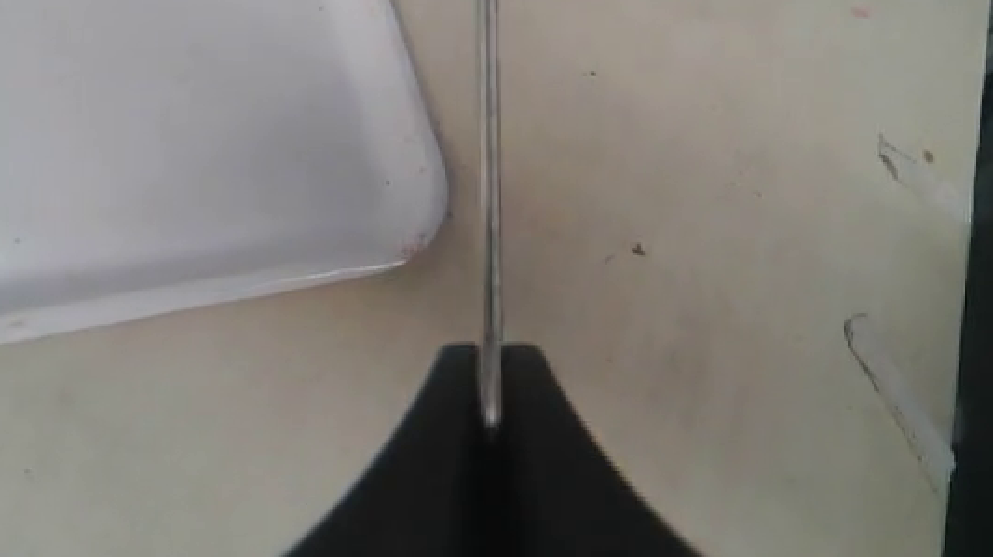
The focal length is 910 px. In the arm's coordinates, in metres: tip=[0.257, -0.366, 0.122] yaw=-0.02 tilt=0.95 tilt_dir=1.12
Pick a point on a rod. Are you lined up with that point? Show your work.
Rod: at (489, 133)
Spot straight below the gripper: (217, 515)
Offset right in the picture ≈ 0.075 m
Offset up in the picture ≈ 0.125 m
Picture right, in the arm's axes = (cos(yaw), sin(yaw)) = (cos(-0.02), sin(-0.02)) = (1.000, -0.020)
Picture up, in the arm's axes = (-sin(yaw), cos(yaw)) = (0.020, 1.000)
Move = offset right · picture right + offset up · picture up = 0.075 · (1.000, -0.020) + 0.125 · (0.020, 1.000) = (0.077, 0.123) m
New position = tip + move = (0.257, -0.366) + (0.077, 0.123) = (0.334, -0.243) m
Distance to move = √(0.077² + 0.123²) = 0.145 m
Lined up (within 0.02 m)? 0.145 ≥ 0.02, so no
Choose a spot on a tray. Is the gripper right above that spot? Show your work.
Tray: at (395, 114)
Spot straight below the gripper: (217, 515)
Offset right in the picture ≈ 0.039 m
Offset up in the picture ≈ 0.120 m
Picture right, in the arm's axes = (cos(yaw), sin(yaw)) = (cos(-0.02), sin(-0.02)) = (1.000, -0.020)
Picture up, in the arm's axes = (-sin(yaw), cos(yaw)) = (0.020, 1.000)
Move = offset right · picture right + offset up · picture up = 0.039 · (1.000, -0.020) + 0.120 · (0.020, 1.000) = (0.041, 0.119) m
New position = tip + move = (0.257, -0.366) + (0.041, 0.119) = (0.298, -0.247) m
Distance to move = √(0.041² + 0.119²) = 0.126 m
Lined up (within 0.02 m)? 0.126 ≥ 0.02, so no
